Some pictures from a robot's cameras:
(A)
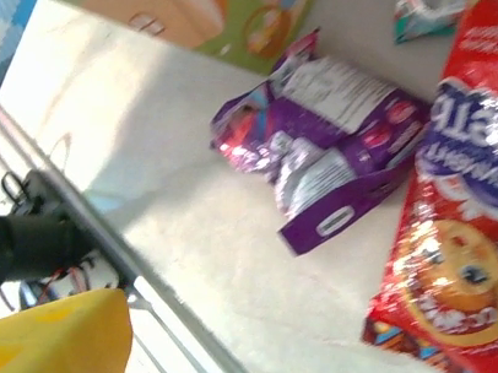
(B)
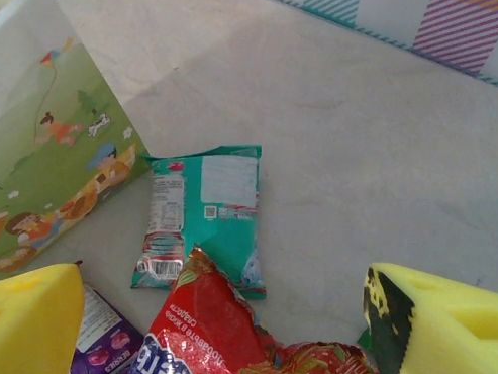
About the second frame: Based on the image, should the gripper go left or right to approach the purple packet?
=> Left
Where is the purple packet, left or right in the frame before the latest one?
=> Right
